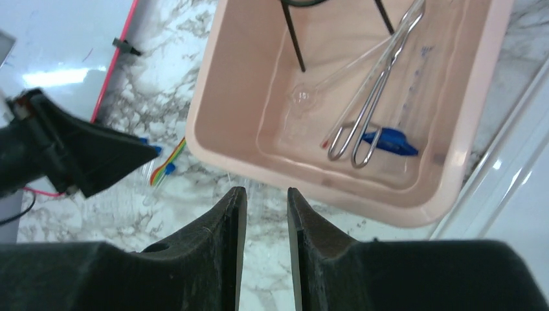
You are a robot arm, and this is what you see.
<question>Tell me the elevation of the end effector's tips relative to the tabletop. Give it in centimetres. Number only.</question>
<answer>20.3</answer>
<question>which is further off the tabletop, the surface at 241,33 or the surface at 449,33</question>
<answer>surface at 241,33</answer>
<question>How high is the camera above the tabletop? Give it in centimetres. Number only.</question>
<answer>33.8</answer>
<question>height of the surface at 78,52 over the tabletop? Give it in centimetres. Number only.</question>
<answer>6.6</answer>
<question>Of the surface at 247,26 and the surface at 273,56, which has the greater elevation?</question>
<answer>surface at 247,26</answer>
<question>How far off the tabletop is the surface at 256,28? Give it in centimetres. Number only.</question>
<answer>9.7</answer>
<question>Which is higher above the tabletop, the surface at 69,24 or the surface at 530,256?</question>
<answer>surface at 69,24</answer>
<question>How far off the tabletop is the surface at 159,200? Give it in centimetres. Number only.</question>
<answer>0.0</answer>
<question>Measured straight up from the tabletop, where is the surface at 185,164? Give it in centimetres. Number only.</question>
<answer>0.0</answer>
